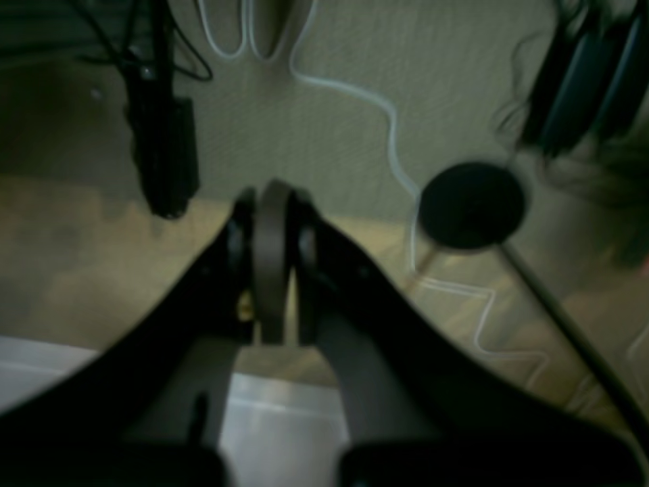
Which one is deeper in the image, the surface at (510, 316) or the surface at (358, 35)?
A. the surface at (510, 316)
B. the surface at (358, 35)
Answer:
A. the surface at (510, 316)
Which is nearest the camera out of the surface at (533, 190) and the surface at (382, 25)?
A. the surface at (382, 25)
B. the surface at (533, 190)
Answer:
A. the surface at (382, 25)
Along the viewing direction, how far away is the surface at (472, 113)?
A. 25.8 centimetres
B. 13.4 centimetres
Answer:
A. 25.8 centimetres
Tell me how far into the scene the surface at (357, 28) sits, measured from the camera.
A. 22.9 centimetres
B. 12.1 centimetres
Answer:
A. 22.9 centimetres
